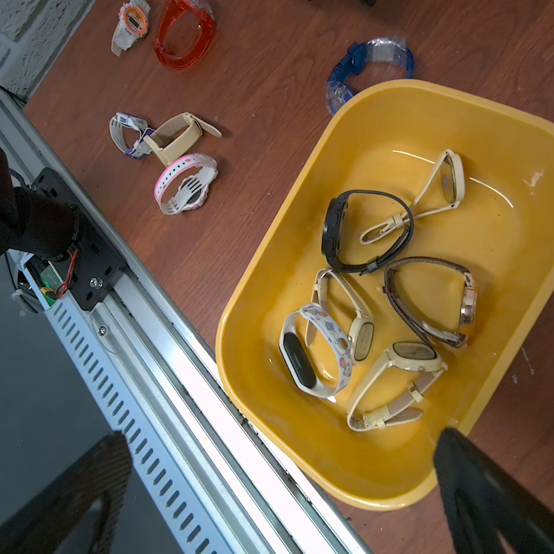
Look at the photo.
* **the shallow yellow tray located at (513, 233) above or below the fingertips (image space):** above
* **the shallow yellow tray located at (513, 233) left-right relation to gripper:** right
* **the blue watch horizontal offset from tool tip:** right: 3.6 inches
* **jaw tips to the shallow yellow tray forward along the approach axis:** 6.2 inches
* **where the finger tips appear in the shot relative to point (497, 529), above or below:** above
